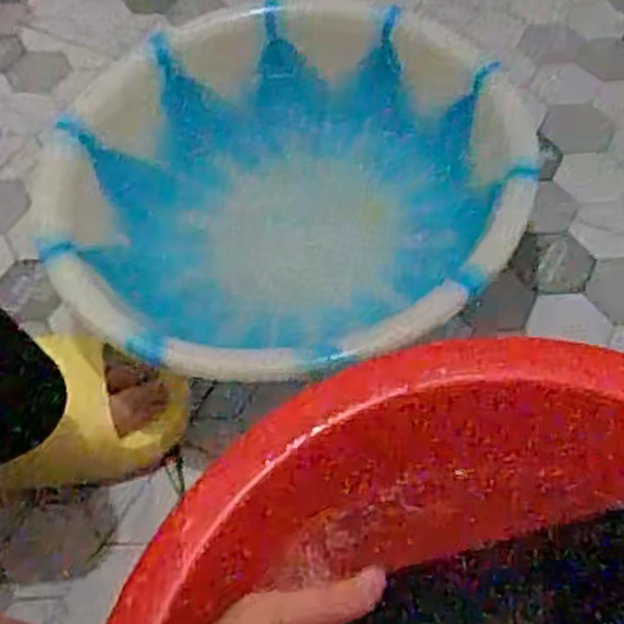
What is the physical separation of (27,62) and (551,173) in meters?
0.54

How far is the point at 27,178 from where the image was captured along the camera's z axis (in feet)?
2.48

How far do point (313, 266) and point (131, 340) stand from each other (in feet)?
0.61

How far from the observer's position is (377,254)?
0.64 m

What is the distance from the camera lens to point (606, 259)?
0.63 meters

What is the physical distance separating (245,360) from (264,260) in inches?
7.00

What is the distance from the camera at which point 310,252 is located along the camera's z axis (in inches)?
25.82

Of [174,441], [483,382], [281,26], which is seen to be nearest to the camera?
[483,382]

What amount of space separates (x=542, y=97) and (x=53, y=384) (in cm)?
49.5

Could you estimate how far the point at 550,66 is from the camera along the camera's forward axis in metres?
0.76

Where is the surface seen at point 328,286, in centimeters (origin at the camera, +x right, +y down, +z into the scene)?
(1.4, -2.1, 64.3)

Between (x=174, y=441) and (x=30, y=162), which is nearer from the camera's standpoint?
(x=174, y=441)

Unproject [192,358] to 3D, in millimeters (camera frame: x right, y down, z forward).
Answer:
(-70, 26, 499)

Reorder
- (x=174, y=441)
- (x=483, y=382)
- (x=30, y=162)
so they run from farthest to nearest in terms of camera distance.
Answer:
(x=30, y=162)
(x=174, y=441)
(x=483, y=382)

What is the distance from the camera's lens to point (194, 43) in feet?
2.24

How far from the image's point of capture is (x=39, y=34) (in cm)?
85.1

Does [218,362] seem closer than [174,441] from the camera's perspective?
Yes

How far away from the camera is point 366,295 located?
63.3 centimetres

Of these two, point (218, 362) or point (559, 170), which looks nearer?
point (218, 362)

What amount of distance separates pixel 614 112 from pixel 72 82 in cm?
52.2

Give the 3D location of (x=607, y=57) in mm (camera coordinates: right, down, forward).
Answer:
(289, -248, 756)

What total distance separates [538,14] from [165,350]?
557 mm

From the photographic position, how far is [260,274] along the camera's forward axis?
0.66m
